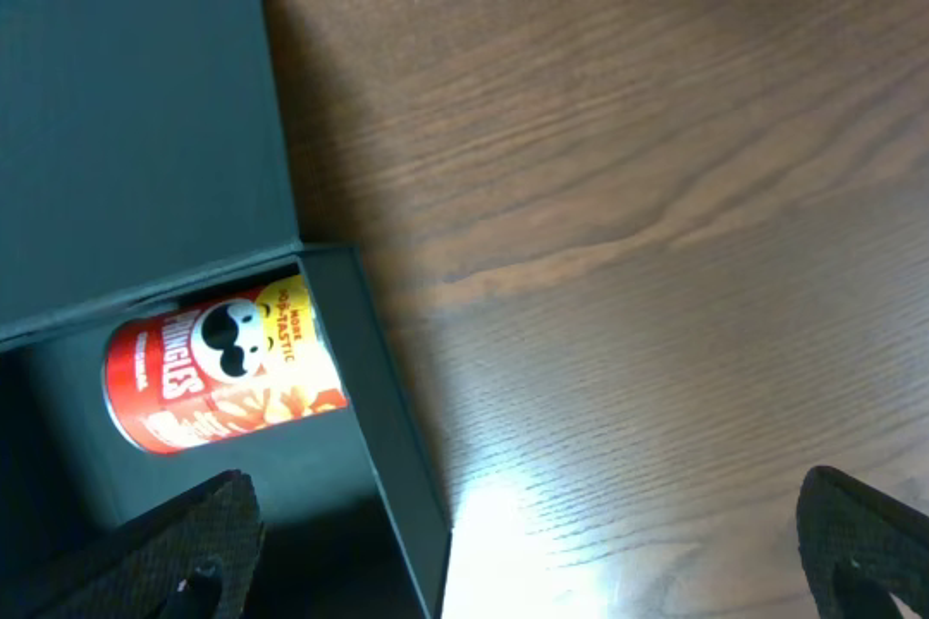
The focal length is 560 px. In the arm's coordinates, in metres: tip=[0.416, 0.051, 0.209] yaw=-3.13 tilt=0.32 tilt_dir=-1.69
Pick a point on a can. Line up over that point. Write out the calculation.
Can: pixel (221, 370)
Going straight down, the gripper lands at: (504, 327)
Offset right in the picture ≈ -0.123 m
Offset up in the picture ≈ -0.010 m
Picture right, in the arm's axes = (cos(yaw), sin(yaw)) = (cos(-3.13), sin(-3.13)) = (-1.000, -0.012)
Picture up, in the arm's axes = (-sin(yaw), cos(yaw)) = (0.012, -1.000)
Move = offset right * picture right + offset up * picture up = -0.123 * (-1.000, -0.012) + (-0.010) * (0.012, -1.000) = (0.123, 0.011) m
Goal = tip + move = (0.416, 0.051) + (0.123, 0.011) = (0.539, 0.062) m
Distance to move = sqrt(0.123^2 + 0.011^2) = 0.123 m
Already lined up (within 0.02 m)? 0.123 >= 0.02, so no
